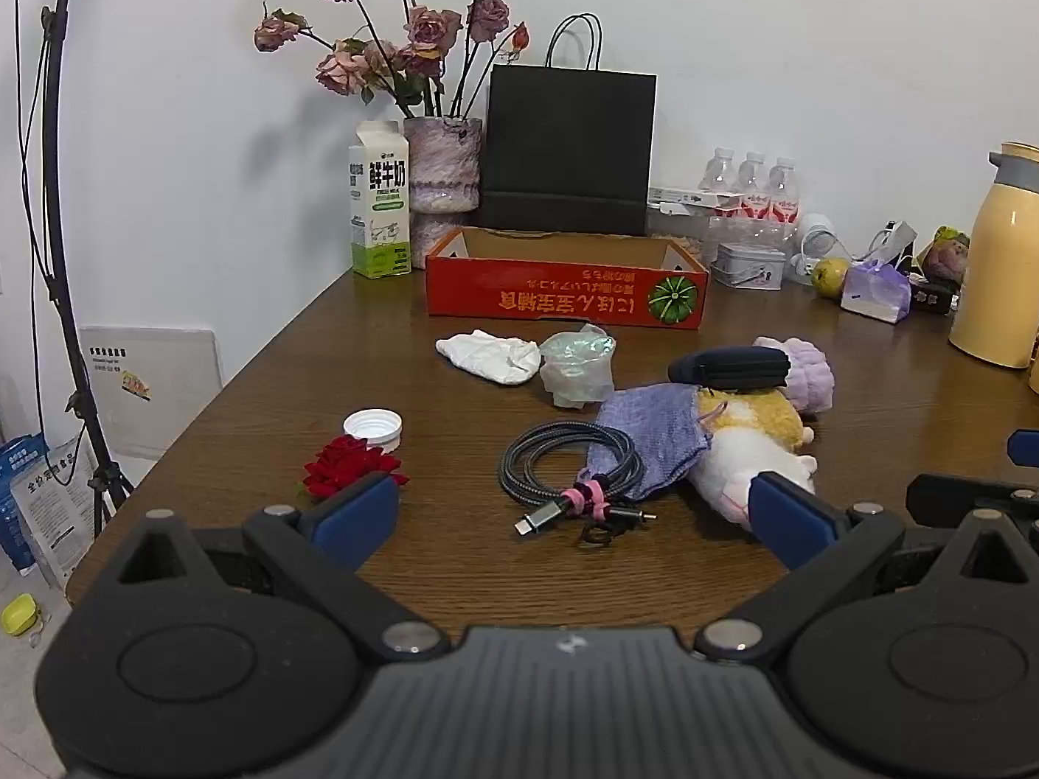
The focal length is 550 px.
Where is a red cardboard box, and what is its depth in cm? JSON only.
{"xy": [611, 280], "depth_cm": 61.8}
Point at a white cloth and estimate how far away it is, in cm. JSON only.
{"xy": [501, 360], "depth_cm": 49.3}
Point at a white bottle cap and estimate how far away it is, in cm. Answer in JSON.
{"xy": [374, 423], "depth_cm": 36.3}
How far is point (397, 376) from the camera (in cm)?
47.5
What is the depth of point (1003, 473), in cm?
36.3
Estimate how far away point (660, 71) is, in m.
0.872
